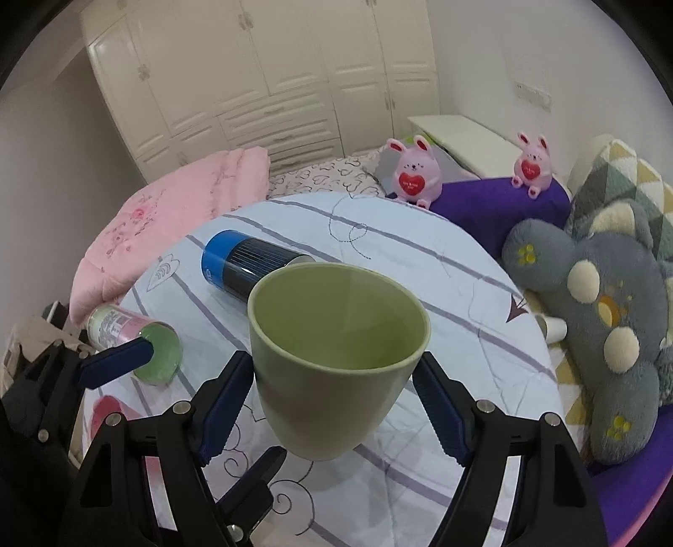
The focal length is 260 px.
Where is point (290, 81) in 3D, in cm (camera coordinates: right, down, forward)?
(-26.4, -133.9, 126.9)

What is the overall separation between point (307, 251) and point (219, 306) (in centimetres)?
11.5

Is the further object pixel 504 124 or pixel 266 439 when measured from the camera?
pixel 504 124

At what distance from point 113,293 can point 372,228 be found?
3.032 feet

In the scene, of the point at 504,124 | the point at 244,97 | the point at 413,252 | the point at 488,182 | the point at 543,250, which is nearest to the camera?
the point at 413,252

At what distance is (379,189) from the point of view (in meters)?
1.09

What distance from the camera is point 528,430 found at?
0.06 meters

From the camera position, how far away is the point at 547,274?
17.76 inches

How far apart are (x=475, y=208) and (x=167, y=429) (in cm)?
61.9

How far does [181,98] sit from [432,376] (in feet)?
6.66

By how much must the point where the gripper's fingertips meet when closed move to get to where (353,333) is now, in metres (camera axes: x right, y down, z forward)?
(0.011, -0.012, 0.011)

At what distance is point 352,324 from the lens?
139 mm

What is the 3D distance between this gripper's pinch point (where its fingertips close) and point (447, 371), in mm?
100

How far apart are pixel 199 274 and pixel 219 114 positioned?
5.533 feet

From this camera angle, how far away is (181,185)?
101.3 cm

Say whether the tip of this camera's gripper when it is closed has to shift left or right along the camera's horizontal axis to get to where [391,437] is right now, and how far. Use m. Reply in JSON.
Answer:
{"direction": "right", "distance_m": 0.040}

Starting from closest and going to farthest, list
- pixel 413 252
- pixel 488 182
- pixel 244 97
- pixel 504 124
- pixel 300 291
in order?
pixel 300 291 < pixel 413 252 < pixel 488 182 < pixel 504 124 < pixel 244 97

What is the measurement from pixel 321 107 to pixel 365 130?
1.189ft

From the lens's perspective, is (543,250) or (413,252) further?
(543,250)

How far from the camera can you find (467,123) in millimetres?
1098

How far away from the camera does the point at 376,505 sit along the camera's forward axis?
0.12m

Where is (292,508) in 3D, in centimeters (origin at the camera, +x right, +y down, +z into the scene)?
(-2.7, 15.4, 13.1)

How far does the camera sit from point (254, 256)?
0.21m

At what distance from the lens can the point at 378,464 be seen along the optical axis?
144mm

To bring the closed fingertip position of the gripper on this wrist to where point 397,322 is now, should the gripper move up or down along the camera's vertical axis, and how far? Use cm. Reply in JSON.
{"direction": "up", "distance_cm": 2.0}

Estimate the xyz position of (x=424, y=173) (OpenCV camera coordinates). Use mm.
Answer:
(187, -233, 465)

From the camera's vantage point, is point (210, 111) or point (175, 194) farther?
point (210, 111)
